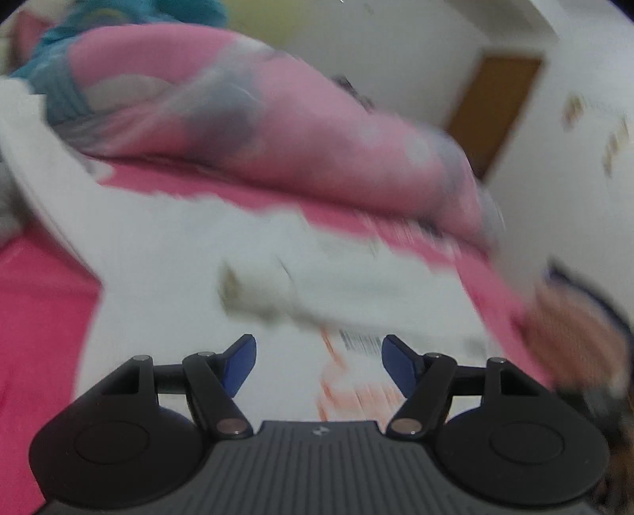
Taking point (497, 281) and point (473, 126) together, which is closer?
point (497, 281)

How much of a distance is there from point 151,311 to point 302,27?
249.1cm

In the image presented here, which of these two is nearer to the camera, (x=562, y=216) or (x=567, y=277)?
(x=567, y=277)

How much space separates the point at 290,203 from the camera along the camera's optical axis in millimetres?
529

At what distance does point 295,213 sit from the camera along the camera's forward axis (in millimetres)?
450

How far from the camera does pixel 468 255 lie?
0.871 m

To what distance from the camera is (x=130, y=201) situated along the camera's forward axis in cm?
31.6

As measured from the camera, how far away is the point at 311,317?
290mm

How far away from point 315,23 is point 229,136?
2191mm

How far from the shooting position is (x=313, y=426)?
0.201 feet

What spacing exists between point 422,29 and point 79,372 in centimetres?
299.4

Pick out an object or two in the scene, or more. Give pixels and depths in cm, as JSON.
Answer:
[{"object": "wooden door", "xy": [492, 115], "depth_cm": 182.8}]

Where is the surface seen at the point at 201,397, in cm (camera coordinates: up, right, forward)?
(-3.5, -3.2, 7.1)

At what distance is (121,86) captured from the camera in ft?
1.075

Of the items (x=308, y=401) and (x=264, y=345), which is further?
(x=264, y=345)

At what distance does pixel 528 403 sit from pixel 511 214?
2.024 m

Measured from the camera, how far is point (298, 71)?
1.615 feet

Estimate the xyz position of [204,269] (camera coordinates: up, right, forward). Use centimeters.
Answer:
(0.2, -11.2, 27.5)
